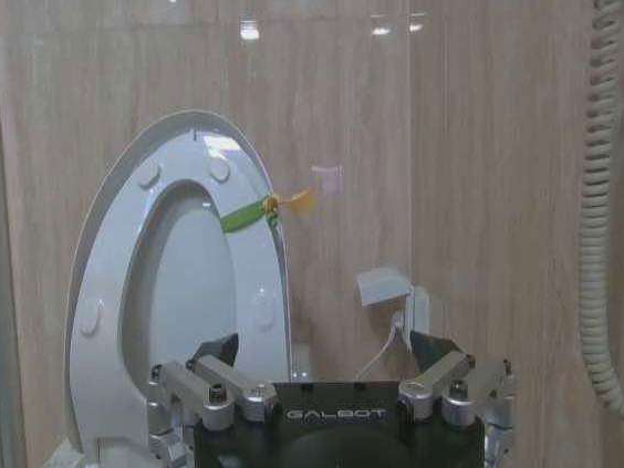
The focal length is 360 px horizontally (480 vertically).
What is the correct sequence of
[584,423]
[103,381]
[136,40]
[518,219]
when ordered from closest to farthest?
[584,423] → [518,219] → [103,381] → [136,40]

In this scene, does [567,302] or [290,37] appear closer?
[567,302]

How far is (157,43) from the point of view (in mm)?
897

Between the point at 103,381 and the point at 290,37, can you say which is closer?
the point at 103,381

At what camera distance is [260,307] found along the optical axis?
1.918 feet

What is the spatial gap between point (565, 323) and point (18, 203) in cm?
118.3

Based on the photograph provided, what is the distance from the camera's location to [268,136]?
0.921m

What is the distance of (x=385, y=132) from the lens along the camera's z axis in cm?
92.1

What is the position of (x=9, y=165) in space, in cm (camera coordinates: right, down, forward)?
(-78.7, -13.4, 92.3)

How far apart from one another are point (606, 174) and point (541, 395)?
0.221 m

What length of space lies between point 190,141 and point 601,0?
0.584m

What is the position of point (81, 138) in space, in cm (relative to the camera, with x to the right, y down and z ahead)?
(-59.4, -18.4, 91.5)

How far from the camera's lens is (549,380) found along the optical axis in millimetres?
401

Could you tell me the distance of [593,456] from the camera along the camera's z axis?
1.115 ft

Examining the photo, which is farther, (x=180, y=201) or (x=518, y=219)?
(x=180, y=201)

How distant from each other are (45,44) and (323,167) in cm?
74.2

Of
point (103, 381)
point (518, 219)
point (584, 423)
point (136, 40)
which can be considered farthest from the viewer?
point (136, 40)

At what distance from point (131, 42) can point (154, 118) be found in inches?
5.98

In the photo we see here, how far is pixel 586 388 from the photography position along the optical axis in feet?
1.138

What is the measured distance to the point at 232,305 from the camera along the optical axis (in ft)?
2.116

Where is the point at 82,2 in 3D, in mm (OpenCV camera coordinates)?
(-576, -435, 891)

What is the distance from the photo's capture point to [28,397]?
948mm

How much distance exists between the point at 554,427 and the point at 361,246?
0.589 metres
